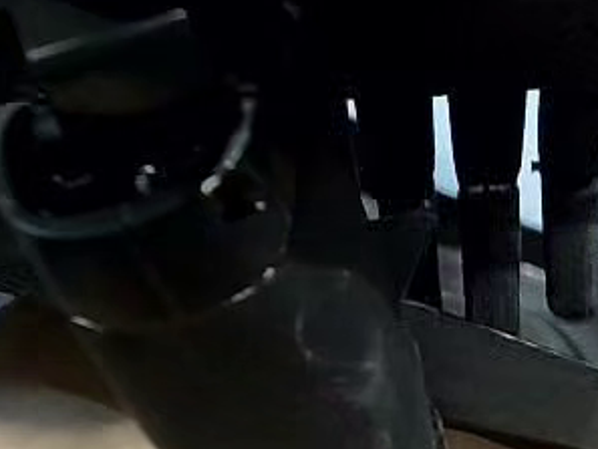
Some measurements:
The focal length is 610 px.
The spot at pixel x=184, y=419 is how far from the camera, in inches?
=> Estimated at 2.5 inches.
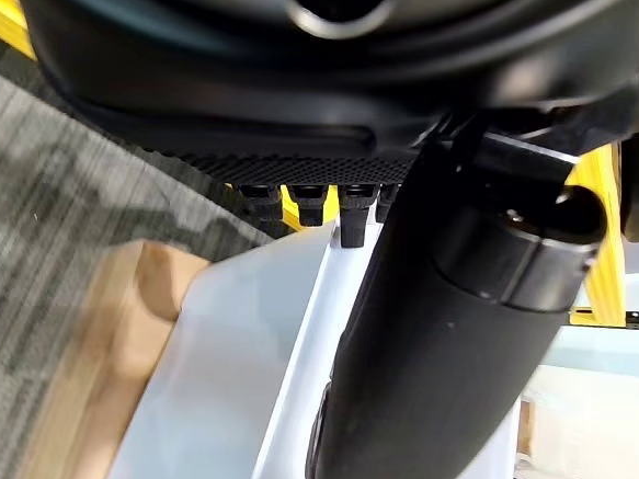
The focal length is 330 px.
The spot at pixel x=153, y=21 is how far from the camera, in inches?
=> Estimated at 1.7 inches.
